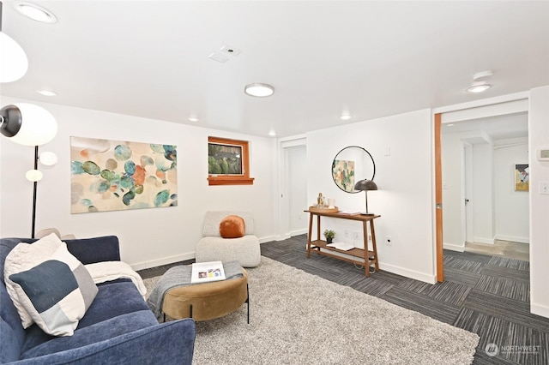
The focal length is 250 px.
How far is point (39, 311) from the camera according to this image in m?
1.27

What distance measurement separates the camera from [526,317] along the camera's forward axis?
2.32 meters

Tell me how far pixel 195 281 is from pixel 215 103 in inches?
76.5

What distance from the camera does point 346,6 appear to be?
50.5 inches

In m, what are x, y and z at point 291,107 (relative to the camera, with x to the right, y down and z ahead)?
(0.21, -0.93, 3.07)

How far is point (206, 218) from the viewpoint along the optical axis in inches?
162

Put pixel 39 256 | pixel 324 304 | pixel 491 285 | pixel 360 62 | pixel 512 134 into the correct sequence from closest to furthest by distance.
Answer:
pixel 39 256
pixel 360 62
pixel 324 304
pixel 491 285
pixel 512 134

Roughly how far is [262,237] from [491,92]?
13.7 ft

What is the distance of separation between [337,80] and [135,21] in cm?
161

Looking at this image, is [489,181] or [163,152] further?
[489,181]

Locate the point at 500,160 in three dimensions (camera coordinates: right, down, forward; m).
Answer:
(4.78, -0.46, 5.23)

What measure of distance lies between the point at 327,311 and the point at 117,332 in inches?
71.4

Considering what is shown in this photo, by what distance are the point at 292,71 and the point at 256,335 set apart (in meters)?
2.22

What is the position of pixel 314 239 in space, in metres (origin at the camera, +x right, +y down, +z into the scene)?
(0.76, 1.08, 4.68)

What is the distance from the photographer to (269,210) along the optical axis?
5.30 meters

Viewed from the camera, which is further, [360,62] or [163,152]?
[163,152]

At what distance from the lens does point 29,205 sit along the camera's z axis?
2818 millimetres

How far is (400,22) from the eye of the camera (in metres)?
1.42

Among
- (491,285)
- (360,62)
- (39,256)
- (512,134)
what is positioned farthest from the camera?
(512,134)

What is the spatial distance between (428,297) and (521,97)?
2304mm

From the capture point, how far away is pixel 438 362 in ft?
5.71

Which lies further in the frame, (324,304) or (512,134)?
(512,134)

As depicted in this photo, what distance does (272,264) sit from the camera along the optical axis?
380cm
